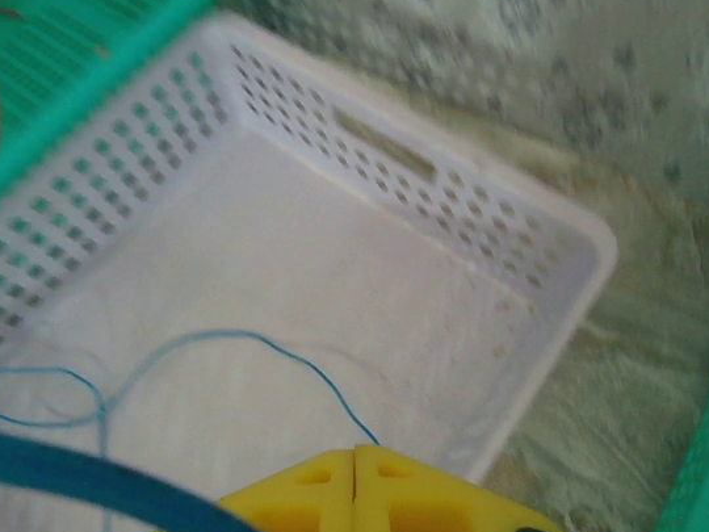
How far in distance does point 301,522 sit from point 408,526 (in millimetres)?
15

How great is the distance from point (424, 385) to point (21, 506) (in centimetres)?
22.7

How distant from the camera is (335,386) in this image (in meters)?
0.28

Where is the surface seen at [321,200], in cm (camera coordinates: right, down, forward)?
(-2.2, -4.2, 33.0)

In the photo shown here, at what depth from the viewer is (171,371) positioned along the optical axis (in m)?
0.29

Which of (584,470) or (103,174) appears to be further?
(103,174)

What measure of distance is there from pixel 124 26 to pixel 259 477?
1.145ft

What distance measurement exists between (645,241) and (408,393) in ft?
0.57

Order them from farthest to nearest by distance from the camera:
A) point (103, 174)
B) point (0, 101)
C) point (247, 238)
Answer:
point (0, 101), point (247, 238), point (103, 174)

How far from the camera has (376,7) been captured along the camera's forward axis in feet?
1.06

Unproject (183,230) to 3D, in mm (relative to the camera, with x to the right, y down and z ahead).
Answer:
(-110, -23, 327)

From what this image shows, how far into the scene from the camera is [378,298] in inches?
11.91

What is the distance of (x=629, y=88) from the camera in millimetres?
281

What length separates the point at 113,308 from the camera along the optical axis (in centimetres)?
30.8

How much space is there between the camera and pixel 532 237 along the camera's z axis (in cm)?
25.8

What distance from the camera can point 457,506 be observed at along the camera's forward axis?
0.228 ft

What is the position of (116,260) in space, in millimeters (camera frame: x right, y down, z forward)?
(-150, -3, 321)

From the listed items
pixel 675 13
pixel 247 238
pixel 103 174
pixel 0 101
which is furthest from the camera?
pixel 0 101

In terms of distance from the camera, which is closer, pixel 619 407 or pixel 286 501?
pixel 286 501

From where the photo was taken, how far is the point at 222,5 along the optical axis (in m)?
0.29

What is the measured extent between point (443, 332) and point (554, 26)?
0.17 meters

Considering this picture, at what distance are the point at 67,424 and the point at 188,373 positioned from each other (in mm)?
72
